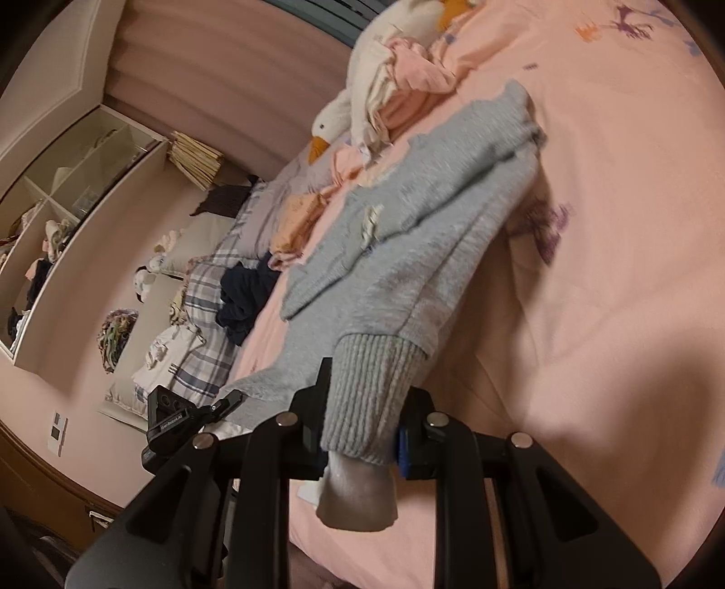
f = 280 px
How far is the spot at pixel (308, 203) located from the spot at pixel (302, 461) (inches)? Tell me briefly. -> It comes to 26.0 inches.
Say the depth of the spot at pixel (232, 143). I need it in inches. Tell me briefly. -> I'd estimate 55.4 inches.
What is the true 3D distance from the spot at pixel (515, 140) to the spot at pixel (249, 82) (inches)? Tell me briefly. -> Straight line: 61.2 inches.
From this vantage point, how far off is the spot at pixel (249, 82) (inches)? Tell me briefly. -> I'd estimate 42.3 inches.
